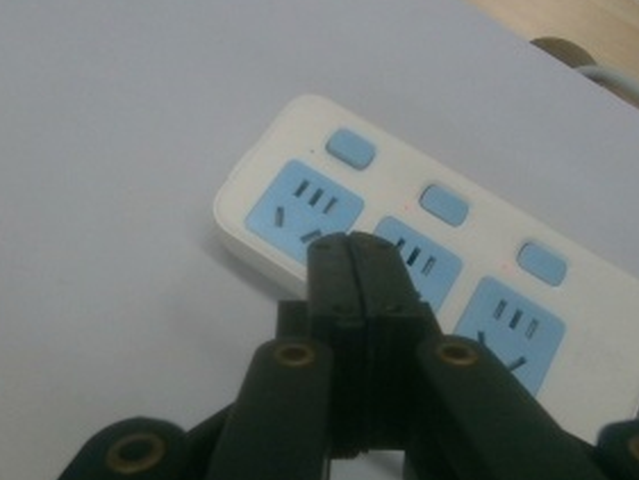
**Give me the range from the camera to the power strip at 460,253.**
around 18.5 cm

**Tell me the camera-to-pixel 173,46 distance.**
around 24.0 cm

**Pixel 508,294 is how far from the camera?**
around 18.1 cm

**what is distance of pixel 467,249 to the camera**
around 18.6 cm

